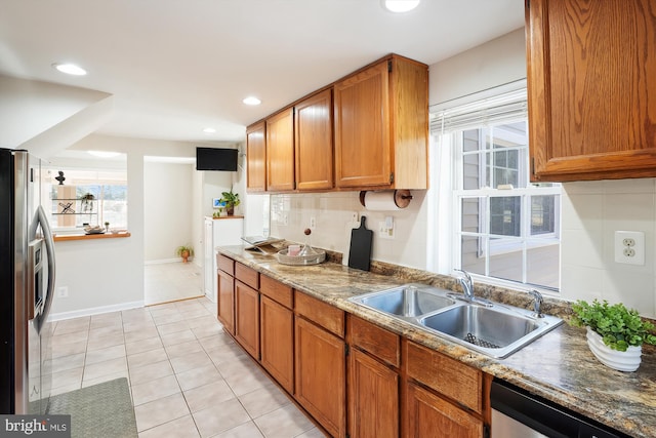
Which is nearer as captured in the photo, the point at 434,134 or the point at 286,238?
the point at 434,134

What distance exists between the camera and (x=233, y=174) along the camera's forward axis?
5.10m

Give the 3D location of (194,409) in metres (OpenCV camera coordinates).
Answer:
(-0.91, 1.29, 2.23)

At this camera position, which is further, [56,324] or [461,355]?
[56,324]

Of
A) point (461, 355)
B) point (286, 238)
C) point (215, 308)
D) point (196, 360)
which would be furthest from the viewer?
point (215, 308)

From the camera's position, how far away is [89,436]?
6.46 feet

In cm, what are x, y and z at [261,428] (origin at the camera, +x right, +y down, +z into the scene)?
(-41, 130, 205)

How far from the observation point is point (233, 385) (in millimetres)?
2527

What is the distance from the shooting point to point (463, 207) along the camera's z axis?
2.14 m

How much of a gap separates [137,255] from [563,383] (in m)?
4.62

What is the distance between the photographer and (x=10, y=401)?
63.2 inches

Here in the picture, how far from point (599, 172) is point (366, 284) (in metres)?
1.31

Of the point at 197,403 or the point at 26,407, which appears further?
the point at 197,403

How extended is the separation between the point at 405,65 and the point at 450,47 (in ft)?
0.85

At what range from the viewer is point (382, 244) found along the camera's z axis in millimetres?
2414

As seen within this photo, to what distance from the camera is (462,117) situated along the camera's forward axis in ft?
6.39

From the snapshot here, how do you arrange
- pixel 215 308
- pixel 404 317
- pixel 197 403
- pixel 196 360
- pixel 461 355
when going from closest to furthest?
pixel 461 355 < pixel 404 317 < pixel 197 403 < pixel 196 360 < pixel 215 308

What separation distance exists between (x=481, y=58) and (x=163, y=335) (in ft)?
12.1

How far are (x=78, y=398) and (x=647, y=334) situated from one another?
3.21m

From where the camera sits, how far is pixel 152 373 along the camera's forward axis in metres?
2.70

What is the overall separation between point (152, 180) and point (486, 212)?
689 centimetres

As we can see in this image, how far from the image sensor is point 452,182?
83.7 inches

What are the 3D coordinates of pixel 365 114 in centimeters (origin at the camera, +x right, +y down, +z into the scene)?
(23, -66, 207)
